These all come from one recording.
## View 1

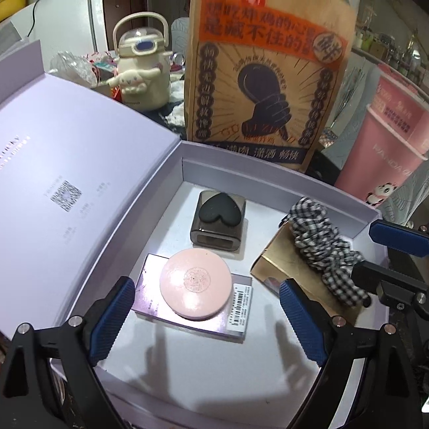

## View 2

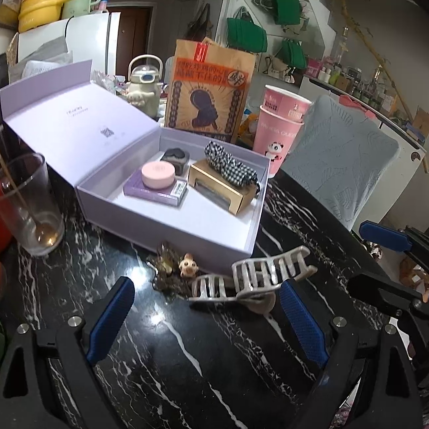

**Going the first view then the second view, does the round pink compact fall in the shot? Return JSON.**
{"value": "no"}

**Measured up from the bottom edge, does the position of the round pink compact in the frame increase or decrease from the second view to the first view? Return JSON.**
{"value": "decrease"}

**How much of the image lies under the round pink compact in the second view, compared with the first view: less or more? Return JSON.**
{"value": "more"}

